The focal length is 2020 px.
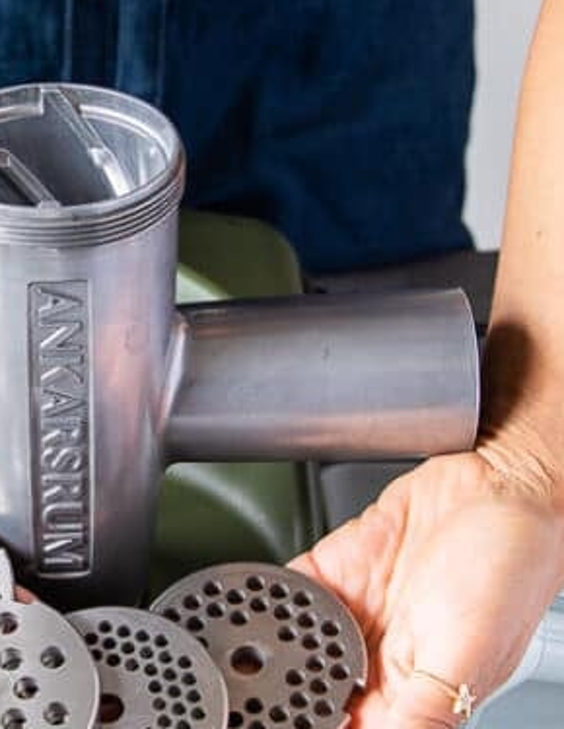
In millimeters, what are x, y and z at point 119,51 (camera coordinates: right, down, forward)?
(-77, -148, 952)

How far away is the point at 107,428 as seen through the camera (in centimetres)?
67

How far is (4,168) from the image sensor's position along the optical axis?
660 mm

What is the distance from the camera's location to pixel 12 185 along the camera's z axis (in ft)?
2.17

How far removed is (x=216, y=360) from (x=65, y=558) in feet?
0.29

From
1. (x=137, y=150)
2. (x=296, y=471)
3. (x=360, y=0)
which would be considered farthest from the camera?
(x=360, y=0)

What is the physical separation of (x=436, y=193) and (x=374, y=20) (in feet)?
0.35

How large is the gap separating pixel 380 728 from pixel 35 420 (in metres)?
0.15

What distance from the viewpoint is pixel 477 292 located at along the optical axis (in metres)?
1.08

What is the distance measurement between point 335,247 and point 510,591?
0.40 m

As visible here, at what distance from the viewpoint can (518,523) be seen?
711mm

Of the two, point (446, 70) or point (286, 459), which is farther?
point (446, 70)

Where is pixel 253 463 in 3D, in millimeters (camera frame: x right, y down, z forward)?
(-11, 39, 786)

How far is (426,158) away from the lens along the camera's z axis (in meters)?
1.08

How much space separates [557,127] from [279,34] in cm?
25

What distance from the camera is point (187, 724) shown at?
25.5 inches

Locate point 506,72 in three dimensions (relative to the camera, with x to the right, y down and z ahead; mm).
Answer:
(220, -286, 2005)

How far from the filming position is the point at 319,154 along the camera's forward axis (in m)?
1.05

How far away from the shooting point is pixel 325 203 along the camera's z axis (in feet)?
3.48

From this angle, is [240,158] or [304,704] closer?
[304,704]

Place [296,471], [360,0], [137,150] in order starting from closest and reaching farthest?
[137,150] → [296,471] → [360,0]

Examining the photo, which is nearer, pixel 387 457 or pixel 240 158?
pixel 387 457

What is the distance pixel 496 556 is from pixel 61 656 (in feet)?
0.51
